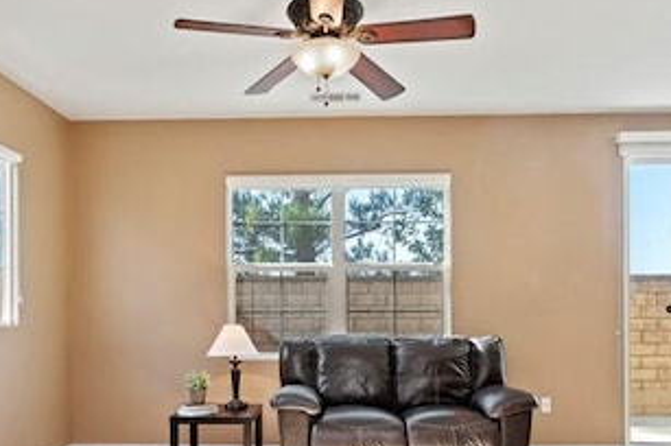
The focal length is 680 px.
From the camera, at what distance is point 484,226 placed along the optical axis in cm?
558

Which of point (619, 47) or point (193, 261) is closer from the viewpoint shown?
point (619, 47)

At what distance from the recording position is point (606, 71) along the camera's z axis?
15.2 ft

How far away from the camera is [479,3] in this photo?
11.9 feet

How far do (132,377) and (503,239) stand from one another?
3.26 metres

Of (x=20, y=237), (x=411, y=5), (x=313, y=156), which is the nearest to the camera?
(x=411, y=5)

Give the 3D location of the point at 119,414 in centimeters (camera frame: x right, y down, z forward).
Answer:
(-179, 159, 545)

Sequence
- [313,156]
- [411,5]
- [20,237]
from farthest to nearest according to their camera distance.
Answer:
[313,156] → [20,237] → [411,5]

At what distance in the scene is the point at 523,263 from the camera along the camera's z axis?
5.52 m

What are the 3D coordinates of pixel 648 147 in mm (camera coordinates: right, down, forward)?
(2505, -580, 5582)

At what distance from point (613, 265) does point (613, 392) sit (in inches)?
40.2

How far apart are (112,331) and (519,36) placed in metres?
3.80

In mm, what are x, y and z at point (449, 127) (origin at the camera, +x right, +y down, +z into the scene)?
(926, -749, 5691)

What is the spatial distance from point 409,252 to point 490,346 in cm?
109

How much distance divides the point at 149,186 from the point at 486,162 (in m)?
2.77

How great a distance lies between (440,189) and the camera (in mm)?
5649

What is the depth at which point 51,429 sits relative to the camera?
5.10 metres

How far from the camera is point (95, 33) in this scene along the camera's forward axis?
3995 mm

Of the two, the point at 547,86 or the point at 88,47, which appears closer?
the point at 88,47

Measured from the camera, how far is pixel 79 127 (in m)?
5.78

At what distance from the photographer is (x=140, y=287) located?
5.59 m

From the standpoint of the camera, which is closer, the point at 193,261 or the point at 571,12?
the point at 571,12

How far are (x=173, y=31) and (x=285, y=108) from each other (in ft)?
5.22
